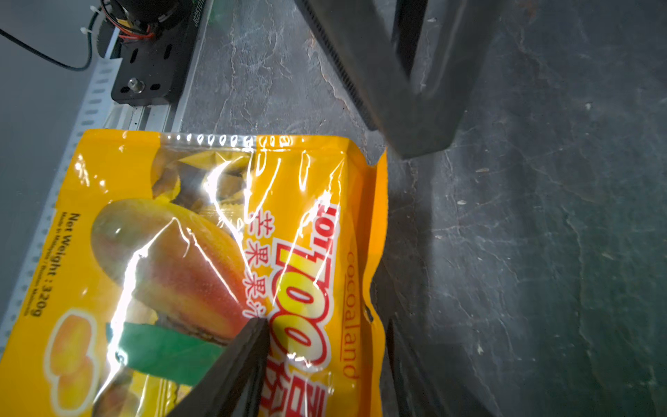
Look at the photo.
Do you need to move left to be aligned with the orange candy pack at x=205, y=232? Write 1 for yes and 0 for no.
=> 1
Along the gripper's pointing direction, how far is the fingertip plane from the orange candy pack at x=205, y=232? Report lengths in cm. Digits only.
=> 2.2
